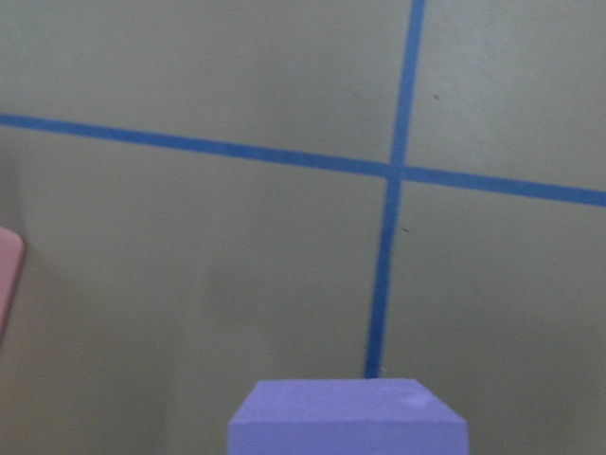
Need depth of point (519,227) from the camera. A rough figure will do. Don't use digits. twenty-eight centimetres
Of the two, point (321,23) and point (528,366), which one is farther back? point (321,23)
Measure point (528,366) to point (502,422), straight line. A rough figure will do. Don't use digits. four centimetres
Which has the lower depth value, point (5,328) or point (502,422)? point (502,422)
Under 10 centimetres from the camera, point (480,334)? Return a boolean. false
